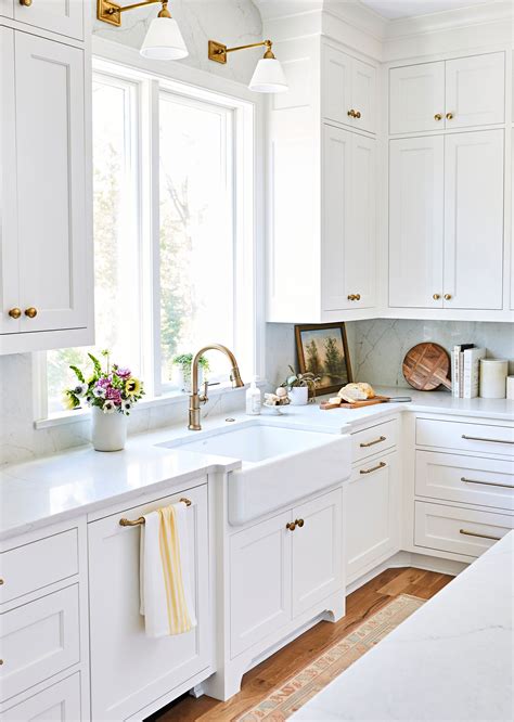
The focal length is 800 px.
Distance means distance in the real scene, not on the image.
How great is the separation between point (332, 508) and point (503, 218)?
5.42 feet

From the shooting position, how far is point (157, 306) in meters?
3.30

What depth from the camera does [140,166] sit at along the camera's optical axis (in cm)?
321

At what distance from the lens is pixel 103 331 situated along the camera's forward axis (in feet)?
10.3

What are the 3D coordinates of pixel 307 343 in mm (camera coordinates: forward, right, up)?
(4160, 262, 93)

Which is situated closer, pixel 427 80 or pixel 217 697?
pixel 217 697

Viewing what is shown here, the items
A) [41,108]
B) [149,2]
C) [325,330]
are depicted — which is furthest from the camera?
[325,330]

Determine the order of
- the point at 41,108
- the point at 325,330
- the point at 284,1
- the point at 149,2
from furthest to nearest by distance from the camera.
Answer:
1. the point at 325,330
2. the point at 284,1
3. the point at 149,2
4. the point at 41,108

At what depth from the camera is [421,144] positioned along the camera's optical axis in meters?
4.02

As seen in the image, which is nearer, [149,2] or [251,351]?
[149,2]

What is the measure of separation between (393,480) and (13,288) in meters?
2.23

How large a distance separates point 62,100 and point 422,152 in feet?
7.17

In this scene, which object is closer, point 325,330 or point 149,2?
point 149,2

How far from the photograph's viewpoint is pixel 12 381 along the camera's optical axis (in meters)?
2.66

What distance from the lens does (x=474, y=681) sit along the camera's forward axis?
1.05m

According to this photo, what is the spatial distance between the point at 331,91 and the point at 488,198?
0.92 metres

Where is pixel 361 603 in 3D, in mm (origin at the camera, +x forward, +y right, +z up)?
(3572, 467, -1081)

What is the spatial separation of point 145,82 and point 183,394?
1.27m

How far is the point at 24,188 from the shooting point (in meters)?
2.28

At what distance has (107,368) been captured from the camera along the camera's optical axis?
2902 millimetres

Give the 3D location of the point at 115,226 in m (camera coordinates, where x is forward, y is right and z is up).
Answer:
(3.17, -0.56, 0.53)

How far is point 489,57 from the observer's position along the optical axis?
379 cm

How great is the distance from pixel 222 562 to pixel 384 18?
275 cm
